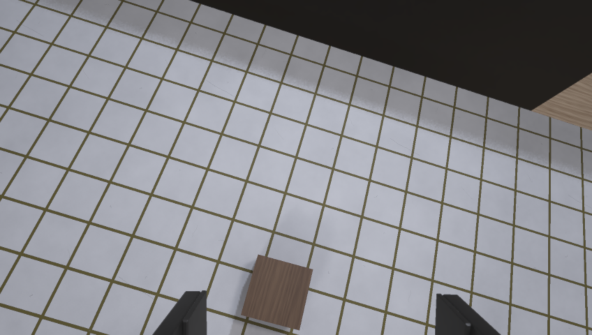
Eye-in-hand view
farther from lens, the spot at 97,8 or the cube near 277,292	spot at 97,8
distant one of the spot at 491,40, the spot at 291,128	spot at 491,40
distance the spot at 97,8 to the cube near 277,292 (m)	0.452
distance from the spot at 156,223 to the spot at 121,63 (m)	0.222
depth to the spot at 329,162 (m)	0.442
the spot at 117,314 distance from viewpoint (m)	0.354
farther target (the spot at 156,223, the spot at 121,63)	spot at 121,63
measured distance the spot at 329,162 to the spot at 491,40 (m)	0.415
